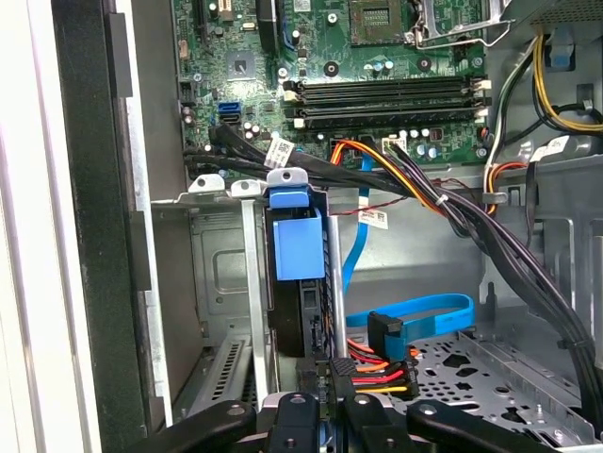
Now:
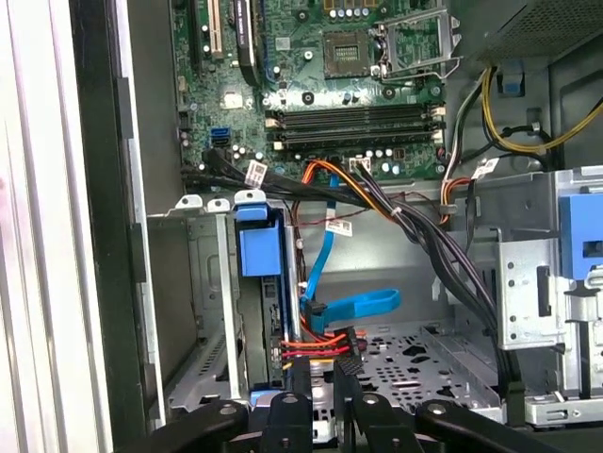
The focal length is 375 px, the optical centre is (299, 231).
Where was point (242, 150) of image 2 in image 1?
[256, 128]
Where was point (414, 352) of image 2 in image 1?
[456, 363]
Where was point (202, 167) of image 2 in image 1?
[208, 148]
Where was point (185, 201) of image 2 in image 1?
[201, 183]
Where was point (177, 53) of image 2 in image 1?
[177, 13]
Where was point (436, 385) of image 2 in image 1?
[499, 407]
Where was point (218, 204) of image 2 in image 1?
[244, 186]
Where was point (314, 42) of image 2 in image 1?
[338, 4]
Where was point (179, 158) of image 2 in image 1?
[180, 137]
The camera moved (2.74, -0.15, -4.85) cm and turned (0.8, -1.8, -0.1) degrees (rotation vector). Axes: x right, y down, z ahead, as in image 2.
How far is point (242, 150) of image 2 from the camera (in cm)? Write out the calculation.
Match in image 1: (256, 128)
Lens distortion: small
Corrected for the turn = (256, 128) rotated by (-0.8, 1.8, 0.1) degrees = (268, 134)
Shift in x = 268 − 242 = 26 px
Pixels from centre = 268 − 299 = -31 px
Depth = (focal length × move right − pixels from centre × move ahead) ÷ shift = (375 × 2.74 − (-31) × (-4.85)) ÷ 26 = (1027.5 − 150.35) ÷ 26 = 877.15 ÷ 26 = 33.7 cm
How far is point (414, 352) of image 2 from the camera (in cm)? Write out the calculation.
Match in image 1: (456, 363)
Lens distortion: small
Corrected for the turn = (456, 363) rotated by (-0.8, 1.8, 0.1) degrees = (471, 371)
Shift in x = 471 − 414 = 57 px
Pixels from centre = 471 − 299 = 172 px
Depth = (focal length × move right − pixels from centre × move ahead) ÷ shift = (375 × 2.74 − 172 × (-4.85)) ÷ 57 = (1027.5 − (-834.2)) ÷ 57 = 1861.7 ÷ 57 = 32.7 cm
